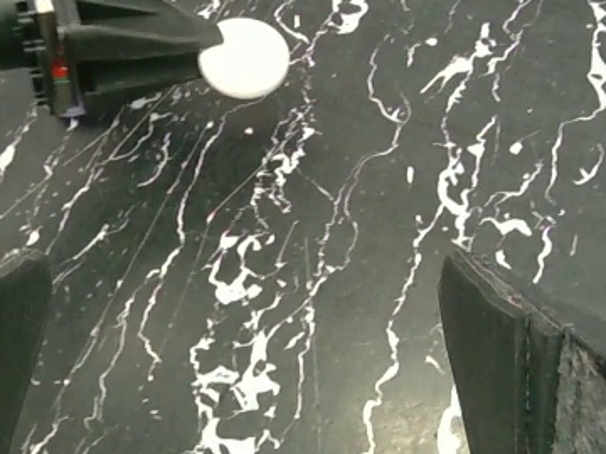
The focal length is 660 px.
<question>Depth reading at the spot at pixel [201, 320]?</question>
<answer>Its depth is about 356 mm.</answer>
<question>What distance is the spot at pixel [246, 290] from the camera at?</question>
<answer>It's 359 mm away.</answer>
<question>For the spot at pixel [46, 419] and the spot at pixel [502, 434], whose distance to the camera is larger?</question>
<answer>The more distant is the spot at pixel [46, 419].</answer>
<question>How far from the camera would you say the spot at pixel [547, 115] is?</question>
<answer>Roughly 371 mm.</answer>
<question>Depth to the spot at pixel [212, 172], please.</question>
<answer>Roughly 395 mm from the viewpoint.</answer>
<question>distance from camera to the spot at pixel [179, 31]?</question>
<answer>About 340 mm from the camera.</answer>
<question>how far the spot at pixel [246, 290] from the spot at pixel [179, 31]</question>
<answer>Estimated: 142 mm.</answer>
